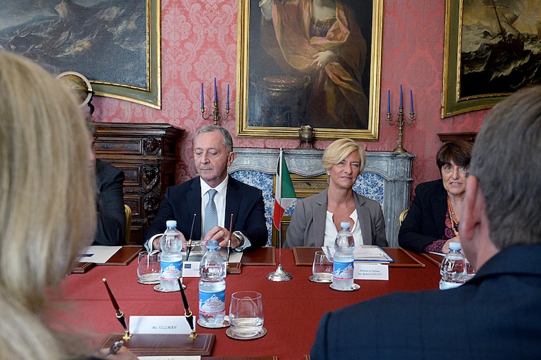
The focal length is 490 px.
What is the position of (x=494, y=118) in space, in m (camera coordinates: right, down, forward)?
(0.41, -0.11, 0.87)

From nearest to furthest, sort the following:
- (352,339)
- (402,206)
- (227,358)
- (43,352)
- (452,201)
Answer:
(43,352) → (352,339) → (227,358) → (452,201) → (402,206)

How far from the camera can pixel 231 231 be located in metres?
2.56

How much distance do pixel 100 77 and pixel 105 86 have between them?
0.36 ft

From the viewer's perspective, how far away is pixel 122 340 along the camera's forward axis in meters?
1.46

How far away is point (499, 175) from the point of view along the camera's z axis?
830mm

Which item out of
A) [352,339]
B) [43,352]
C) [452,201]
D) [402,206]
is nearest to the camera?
[43,352]

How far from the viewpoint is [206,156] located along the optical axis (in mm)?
3383

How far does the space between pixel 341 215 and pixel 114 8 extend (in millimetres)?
3544

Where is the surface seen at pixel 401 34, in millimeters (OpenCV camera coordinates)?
(1498, -1654, 5561)

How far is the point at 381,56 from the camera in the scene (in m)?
5.50

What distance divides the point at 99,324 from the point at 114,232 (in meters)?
1.59

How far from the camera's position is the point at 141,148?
4835 millimetres

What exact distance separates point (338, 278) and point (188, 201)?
1611 millimetres

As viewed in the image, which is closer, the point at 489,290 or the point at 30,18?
the point at 489,290

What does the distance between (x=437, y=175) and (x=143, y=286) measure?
4.40m

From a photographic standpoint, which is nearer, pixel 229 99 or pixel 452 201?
pixel 452 201

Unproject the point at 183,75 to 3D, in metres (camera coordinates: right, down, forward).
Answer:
(-0.94, -1.14, 5.52)

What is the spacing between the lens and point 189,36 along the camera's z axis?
217 inches

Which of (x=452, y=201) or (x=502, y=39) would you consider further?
(x=502, y=39)

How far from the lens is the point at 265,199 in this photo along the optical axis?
5.47m

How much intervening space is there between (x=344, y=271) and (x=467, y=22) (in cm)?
452

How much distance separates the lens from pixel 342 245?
226cm
